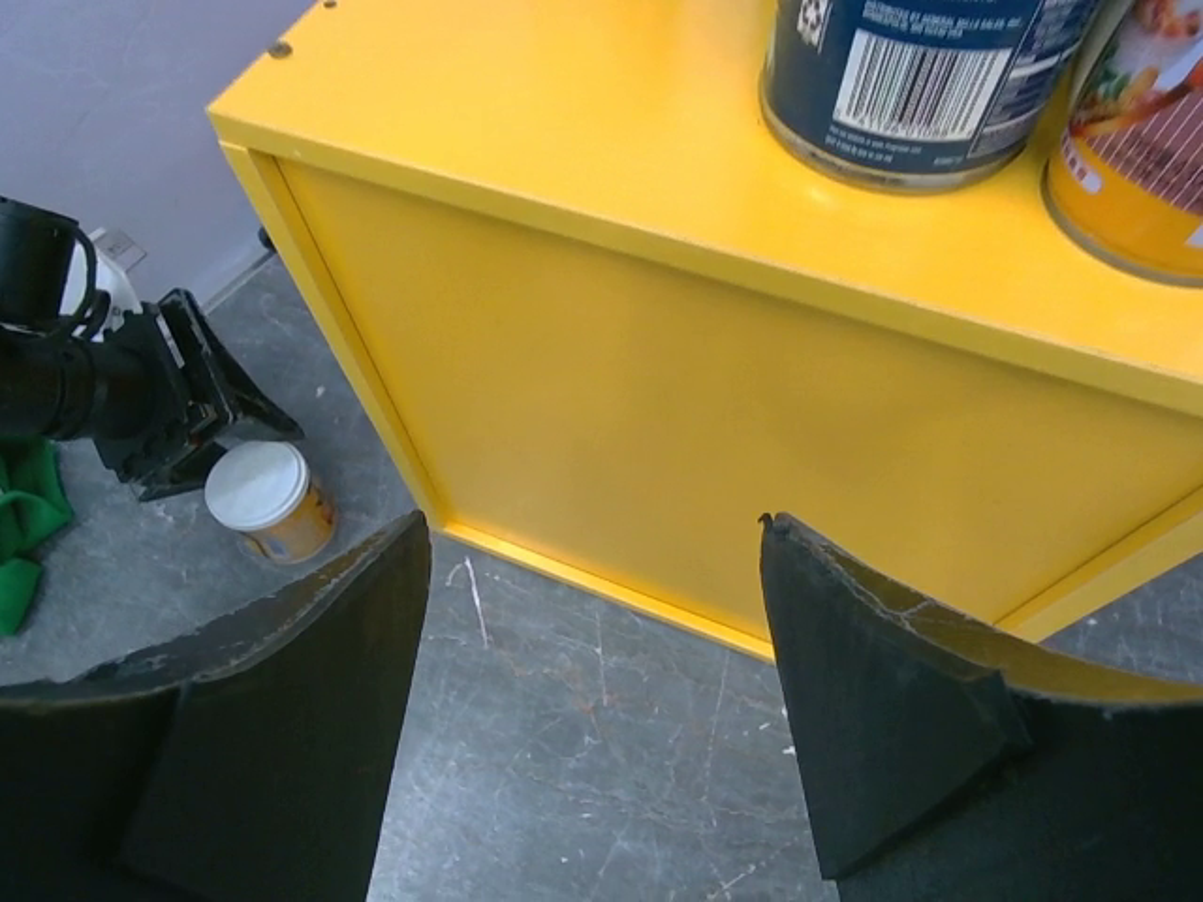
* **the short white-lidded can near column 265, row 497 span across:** 6 centimeters.
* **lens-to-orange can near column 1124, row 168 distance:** 18 centimeters.
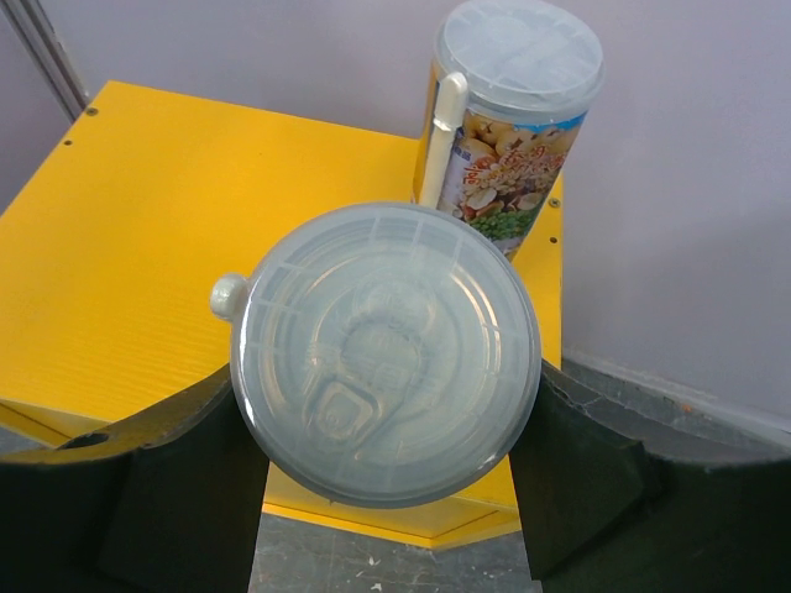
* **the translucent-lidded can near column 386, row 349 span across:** 7 centimeters.
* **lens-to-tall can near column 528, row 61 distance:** 18 centimeters.
